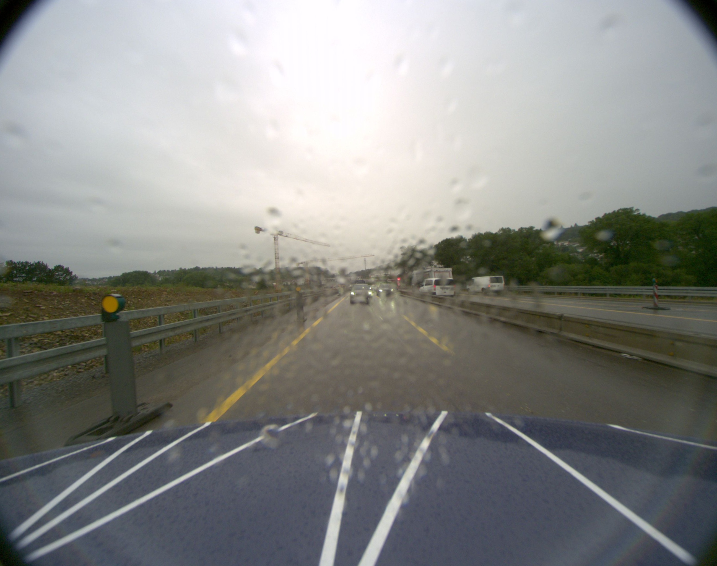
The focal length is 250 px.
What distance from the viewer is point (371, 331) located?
8806 mm

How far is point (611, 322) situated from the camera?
929 cm

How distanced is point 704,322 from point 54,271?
110 m

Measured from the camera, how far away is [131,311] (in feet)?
39.9

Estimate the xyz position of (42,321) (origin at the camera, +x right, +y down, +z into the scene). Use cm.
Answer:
(-1118, 124, 886)

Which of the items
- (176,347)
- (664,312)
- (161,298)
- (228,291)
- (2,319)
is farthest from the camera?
(228,291)

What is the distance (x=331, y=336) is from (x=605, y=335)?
6666 millimetres

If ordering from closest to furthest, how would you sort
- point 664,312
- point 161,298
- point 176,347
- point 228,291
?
point 176,347 < point 664,312 < point 161,298 < point 228,291

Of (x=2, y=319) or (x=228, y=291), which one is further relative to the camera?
(x=228, y=291)

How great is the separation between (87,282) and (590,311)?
354 feet

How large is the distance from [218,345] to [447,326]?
25.2 feet

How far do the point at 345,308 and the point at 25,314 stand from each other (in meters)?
13.5

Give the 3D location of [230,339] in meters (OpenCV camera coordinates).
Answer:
(-4.24, 1.77, 8.25)

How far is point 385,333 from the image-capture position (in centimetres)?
835

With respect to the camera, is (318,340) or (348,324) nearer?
(318,340)

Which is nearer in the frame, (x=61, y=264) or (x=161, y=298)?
(x=161, y=298)

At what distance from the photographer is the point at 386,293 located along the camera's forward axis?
3021cm

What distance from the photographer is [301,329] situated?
955 centimetres

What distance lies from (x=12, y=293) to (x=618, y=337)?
18924 mm

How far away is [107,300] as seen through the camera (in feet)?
40.0

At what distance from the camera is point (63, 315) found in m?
9.67

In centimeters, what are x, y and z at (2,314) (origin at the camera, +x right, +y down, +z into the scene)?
(-1154, 94, 813)

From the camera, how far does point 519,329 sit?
797cm
